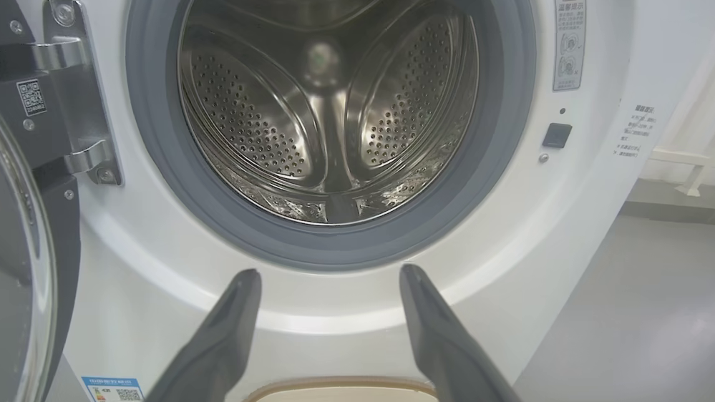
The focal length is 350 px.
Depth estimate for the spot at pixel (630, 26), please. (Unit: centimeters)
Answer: 29.1 centimeters
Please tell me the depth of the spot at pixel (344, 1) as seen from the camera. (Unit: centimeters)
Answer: 58.3 centimeters
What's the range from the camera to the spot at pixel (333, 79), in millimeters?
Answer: 636 millimeters
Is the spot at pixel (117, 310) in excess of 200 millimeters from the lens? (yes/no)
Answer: Yes
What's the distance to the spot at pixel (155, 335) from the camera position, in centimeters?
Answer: 36.6 centimeters
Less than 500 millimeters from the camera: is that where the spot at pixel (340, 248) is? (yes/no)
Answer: Yes
